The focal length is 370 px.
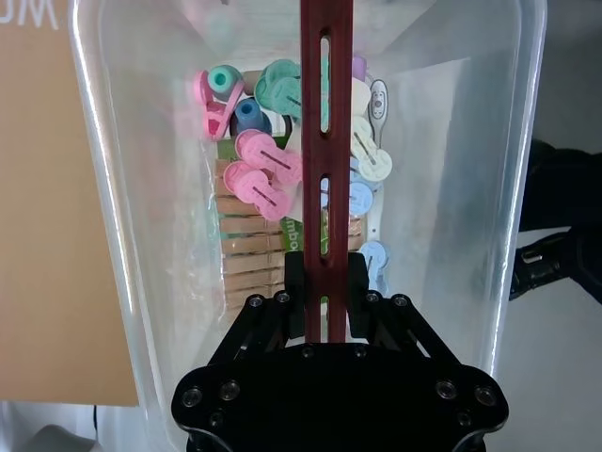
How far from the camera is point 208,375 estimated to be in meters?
0.114

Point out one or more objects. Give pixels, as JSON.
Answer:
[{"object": "handle", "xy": [324, 142]}]

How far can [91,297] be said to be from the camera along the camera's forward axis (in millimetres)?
474

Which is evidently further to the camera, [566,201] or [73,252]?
[566,201]

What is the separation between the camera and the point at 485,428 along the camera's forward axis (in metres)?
0.097

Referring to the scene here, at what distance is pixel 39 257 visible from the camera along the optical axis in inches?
18.14

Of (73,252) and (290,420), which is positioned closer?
(290,420)

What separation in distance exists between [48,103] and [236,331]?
42.4 cm

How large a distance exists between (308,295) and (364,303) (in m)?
0.025

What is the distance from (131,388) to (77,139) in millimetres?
334

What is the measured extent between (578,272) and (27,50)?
3.020ft

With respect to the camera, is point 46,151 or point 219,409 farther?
point 46,151

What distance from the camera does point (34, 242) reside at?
0.456 meters

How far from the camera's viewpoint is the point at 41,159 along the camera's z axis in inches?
17.06

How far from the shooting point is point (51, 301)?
474 mm

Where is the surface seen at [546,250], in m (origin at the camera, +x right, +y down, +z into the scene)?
(0.509, 0.050, 0.750)

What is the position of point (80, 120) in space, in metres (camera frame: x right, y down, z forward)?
(-0.254, -0.123, 0.424)

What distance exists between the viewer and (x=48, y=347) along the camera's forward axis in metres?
0.489
